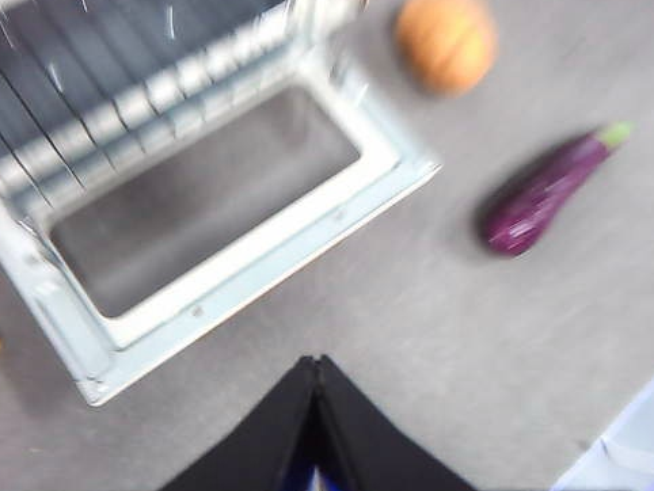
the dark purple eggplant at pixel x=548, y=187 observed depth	48.5 cm
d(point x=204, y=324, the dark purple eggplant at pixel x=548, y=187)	28.3 cm
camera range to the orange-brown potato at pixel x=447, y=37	48.9 cm
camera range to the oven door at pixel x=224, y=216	48.2 cm
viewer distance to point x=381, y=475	8.2 cm
